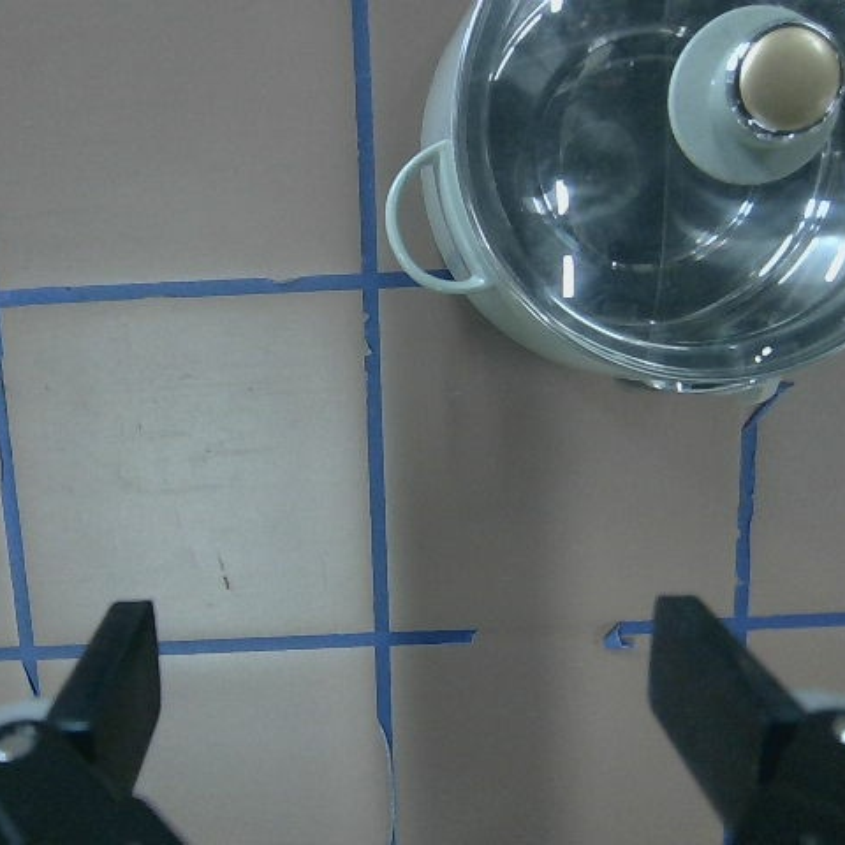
<question>gripper to the pot near (611, 337): go left or go right?</question>
<answer>right</answer>
<question>How far forward of the tool tip is the pot near (611, 337), along the tool axis in mm?</question>
<answer>238</answer>
<question>how about the pot near (611, 337), up or down from the gripper axis in the gripper cam?</question>
<answer>up</answer>
